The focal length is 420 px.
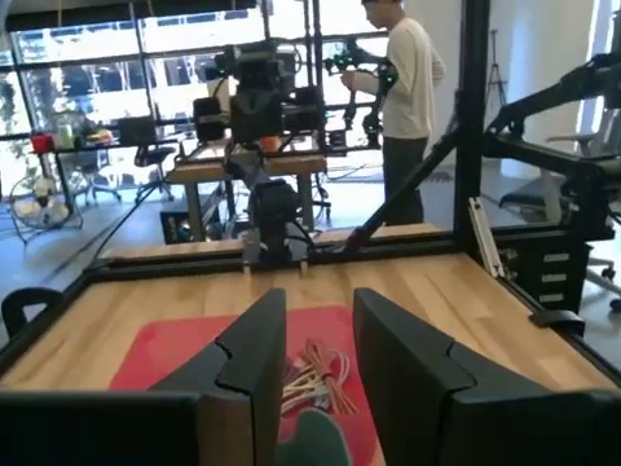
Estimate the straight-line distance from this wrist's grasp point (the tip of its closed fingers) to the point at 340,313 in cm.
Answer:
42.5

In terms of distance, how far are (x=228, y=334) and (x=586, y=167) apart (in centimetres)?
91.5

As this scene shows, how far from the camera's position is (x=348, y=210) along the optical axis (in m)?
3.894

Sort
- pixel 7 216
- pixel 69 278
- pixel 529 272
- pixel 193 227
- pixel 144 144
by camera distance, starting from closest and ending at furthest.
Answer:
pixel 529 272 < pixel 193 227 < pixel 69 278 < pixel 144 144 < pixel 7 216

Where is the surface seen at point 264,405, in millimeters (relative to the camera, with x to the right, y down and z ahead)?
(-8, 28, 68)

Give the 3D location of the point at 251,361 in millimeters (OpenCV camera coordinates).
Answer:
(-10, 21, 66)

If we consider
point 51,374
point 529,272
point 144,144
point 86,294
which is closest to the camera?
point 51,374

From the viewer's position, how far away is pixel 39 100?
14.332 feet

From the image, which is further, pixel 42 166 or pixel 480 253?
pixel 42 166

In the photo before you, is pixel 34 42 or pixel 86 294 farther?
pixel 34 42

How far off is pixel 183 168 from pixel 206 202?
1.629 ft

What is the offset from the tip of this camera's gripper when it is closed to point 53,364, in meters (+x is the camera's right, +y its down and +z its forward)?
(-0.361, 0.163, 0.445)

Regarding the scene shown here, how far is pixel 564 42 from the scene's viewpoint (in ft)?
12.665

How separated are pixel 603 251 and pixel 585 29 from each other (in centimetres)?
207.1

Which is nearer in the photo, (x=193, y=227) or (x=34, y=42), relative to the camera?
(x=193, y=227)

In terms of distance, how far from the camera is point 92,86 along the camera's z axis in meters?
4.408

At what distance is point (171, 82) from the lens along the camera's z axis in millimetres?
4517

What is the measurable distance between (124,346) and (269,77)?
44.3 cm

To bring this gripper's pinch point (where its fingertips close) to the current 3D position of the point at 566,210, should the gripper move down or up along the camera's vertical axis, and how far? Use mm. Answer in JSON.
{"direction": "up", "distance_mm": 66}

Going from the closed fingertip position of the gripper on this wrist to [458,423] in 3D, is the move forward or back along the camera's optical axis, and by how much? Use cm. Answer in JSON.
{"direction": "back", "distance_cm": 5.3}

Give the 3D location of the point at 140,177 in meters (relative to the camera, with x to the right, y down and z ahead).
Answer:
(-2.005, -0.646, 4.806)

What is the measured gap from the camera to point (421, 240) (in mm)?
874

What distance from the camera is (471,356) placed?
0.070m

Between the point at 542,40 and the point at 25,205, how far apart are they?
559.4 cm

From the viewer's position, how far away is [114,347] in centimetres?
58.7

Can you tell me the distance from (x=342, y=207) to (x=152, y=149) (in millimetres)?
2255

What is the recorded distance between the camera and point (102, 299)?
73.7cm
